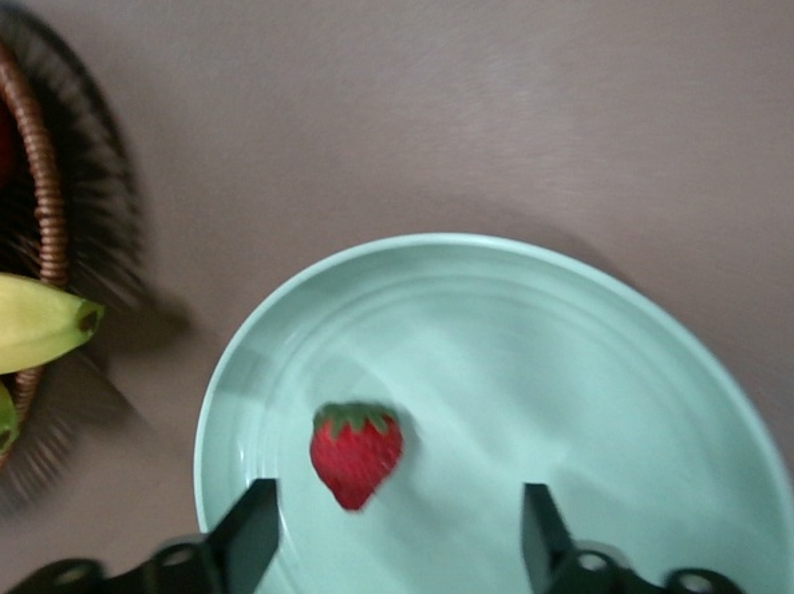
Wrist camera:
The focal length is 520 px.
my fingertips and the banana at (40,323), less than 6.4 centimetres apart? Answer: no
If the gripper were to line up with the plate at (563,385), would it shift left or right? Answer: right
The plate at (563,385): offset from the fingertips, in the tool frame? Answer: 5.3 centimetres right, 4.2 centimetres up and 0.8 centimetres forward
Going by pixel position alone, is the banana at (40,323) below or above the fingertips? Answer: above
